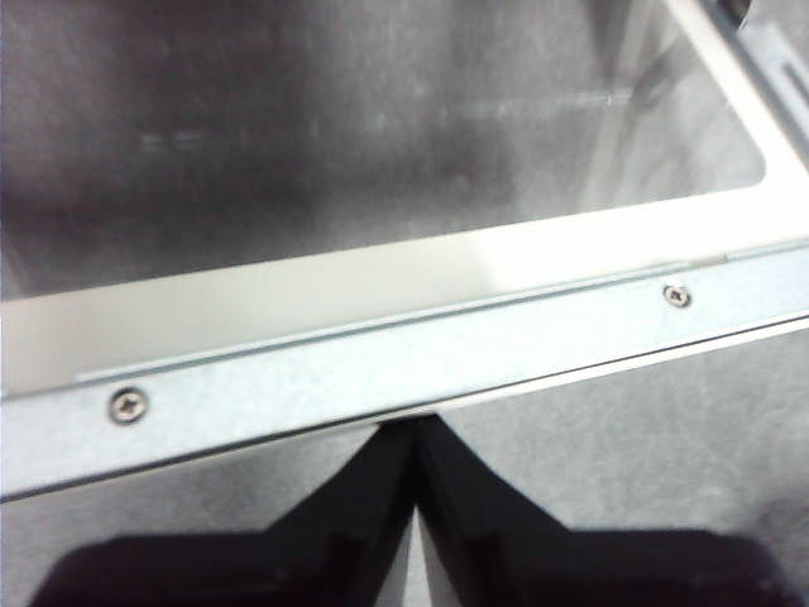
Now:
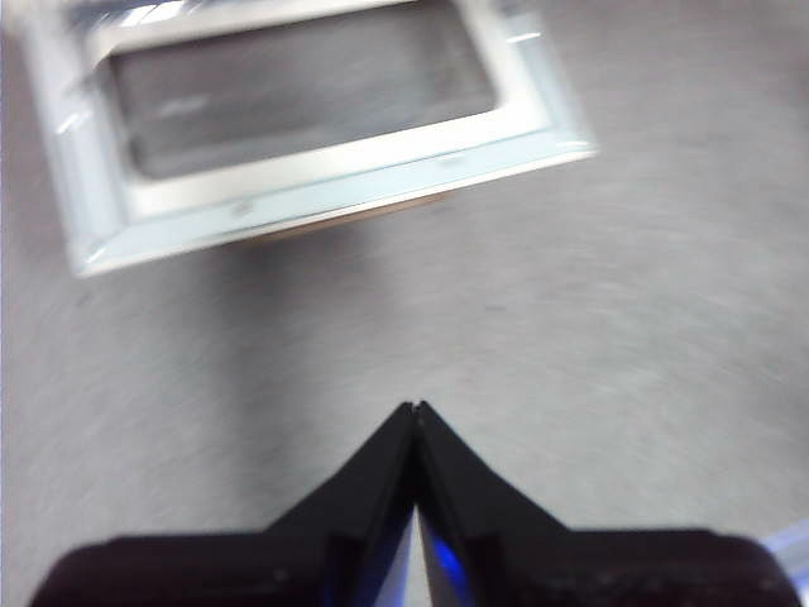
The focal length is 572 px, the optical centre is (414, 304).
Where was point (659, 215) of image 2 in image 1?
[786, 390]
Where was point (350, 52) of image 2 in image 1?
[388, 73]
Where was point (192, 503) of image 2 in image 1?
out of view
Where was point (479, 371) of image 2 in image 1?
out of view
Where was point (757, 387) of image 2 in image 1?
out of view
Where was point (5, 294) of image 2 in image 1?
out of view
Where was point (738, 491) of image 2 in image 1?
out of view
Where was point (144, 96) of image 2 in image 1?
[17, 116]
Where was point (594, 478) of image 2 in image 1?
out of view
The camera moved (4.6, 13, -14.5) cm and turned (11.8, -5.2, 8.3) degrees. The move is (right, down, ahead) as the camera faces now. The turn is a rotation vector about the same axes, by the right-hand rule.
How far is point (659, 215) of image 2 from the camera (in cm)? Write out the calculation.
In image 1: (786, 390)
Lens distortion: small
Corrected for the turn = (786, 390) rotated by (-11.8, 5.2, -8.3) degrees = (903, 460)
Parallax in y = 460 - 215 = 245 px
Pixels from centre = 460 - 304 = 156 px
Depth = (focal length * move down - pixels from centre * move ahead) / parallax = (572 * 13 - 156 * (-14.5)) / 245 = (7436 - (-2262)) / 245 = 9698 / 245 = 39.6 cm
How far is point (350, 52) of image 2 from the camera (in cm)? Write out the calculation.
In image 1: (388, 73)
Lens distortion: small
Corrected for the turn = (388, 73) rotated by (-11.8, 5.2, -8.3) degrees = (417, 203)
Parallax in y = 203 - 52 = 151 px
Pixels from centre = 203 - 304 = -101 px
Depth = (focal length * move down - pixels from centre * move ahead) / parallax = (572 * 13 - (-101) * (-14.5)) / 151 = (7436 - 1464.5) / 151 = 5971.5 / 151 = 39.5 cm
